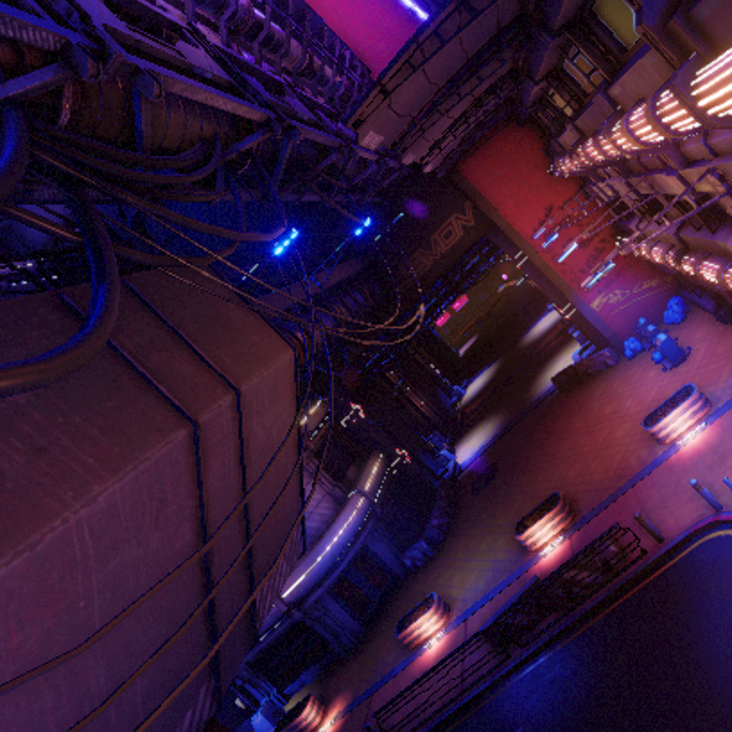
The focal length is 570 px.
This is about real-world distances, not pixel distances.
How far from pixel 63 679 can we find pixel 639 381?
23.1m

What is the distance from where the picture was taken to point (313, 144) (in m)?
15.0

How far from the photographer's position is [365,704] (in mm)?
23146

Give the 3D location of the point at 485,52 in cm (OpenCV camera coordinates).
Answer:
(281, -734, 1256)

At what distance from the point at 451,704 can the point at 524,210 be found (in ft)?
66.3

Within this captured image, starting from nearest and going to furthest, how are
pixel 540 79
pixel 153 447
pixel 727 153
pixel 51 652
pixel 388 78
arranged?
pixel 51 652, pixel 153 447, pixel 388 78, pixel 727 153, pixel 540 79

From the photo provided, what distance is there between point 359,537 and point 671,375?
52.2ft

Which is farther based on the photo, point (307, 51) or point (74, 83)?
point (307, 51)

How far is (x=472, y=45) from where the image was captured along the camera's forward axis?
1097 cm

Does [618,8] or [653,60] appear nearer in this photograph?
[653,60]

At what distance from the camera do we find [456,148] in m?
22.5

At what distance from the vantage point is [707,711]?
449 inches

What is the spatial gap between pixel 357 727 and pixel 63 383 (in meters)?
19.8

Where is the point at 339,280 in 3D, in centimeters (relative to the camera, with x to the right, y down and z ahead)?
(-98, -378, 2484)

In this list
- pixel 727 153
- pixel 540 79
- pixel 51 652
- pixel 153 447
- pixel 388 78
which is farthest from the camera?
pixel 540 79

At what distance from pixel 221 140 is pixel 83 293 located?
11.4 ft

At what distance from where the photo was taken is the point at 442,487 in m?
32.3

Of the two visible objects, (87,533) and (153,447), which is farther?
(153,447)

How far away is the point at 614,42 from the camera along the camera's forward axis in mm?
10661

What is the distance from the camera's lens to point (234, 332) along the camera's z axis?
1148cm

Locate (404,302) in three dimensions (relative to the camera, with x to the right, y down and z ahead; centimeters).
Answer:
(225, -356, 3084)

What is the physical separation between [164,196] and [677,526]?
1540 cm

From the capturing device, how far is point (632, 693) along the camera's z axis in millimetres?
13263
